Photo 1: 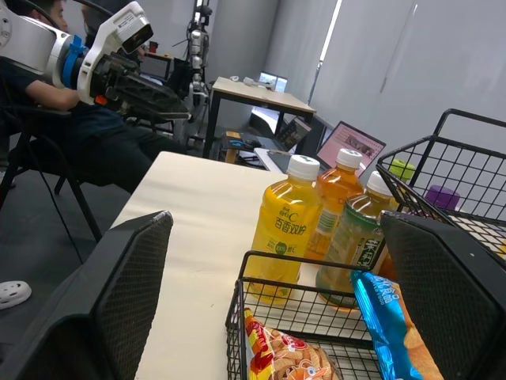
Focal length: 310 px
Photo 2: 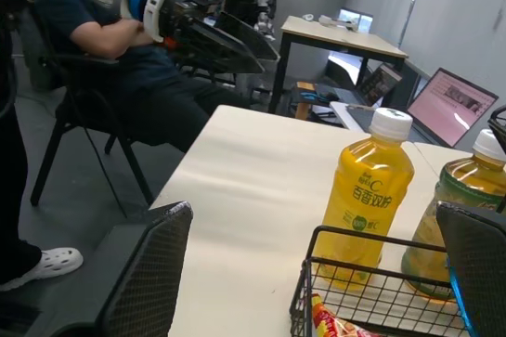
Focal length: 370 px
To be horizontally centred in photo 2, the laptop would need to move left.
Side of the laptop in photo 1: right.
